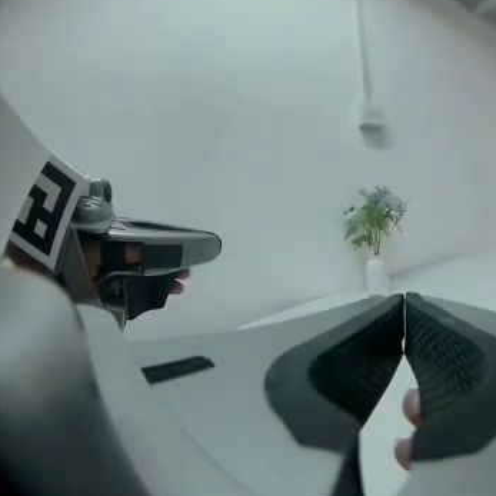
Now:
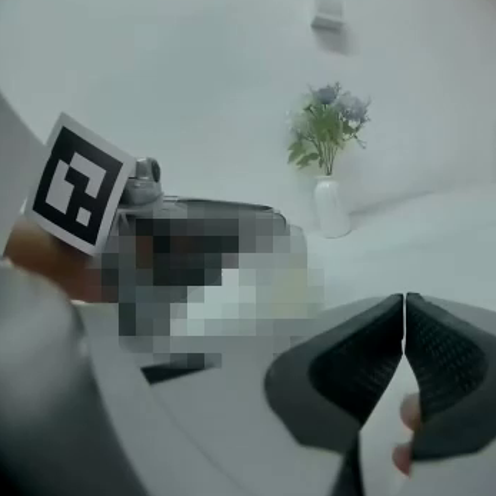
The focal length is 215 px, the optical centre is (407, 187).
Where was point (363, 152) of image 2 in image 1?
[401, 233]
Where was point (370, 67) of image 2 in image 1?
[404, 158]
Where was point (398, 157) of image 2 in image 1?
[424, 230]
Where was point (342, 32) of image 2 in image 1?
[383, 130]
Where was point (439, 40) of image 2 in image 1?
[459, 123]
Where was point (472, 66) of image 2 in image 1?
[487, 140]
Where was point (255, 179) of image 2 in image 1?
[317, 251]
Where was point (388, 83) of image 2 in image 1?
[417, 169]
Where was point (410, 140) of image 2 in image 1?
[435, 215]
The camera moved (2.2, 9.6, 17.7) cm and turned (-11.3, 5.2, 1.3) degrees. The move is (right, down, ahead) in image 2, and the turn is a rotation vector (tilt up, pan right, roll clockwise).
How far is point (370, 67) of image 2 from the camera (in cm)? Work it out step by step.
In image 1: (404, 158)
Lens distortion: too large to triangulate
Depth ≈ 61.1 cm
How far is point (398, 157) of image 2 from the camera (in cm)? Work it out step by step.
In image 1: (424, 230)
Lens distortion: small
Corrected for the turn = (424, 230) rotated by (11.3, -5.2, -1.3) degrees = (405, 187)
Shift in y = 187 − 157 = 30 px
Pixels from centre = 187 − 187 = 0 px
Depth = (focal length × move down − pixels from centre × move ahead) ÷ shift = (215 × 9.6 − 0 × 17.7) ÷ 30 = (2064 − 0) ÷ 30 = 2064 ÷ 30 = 68.8 cm
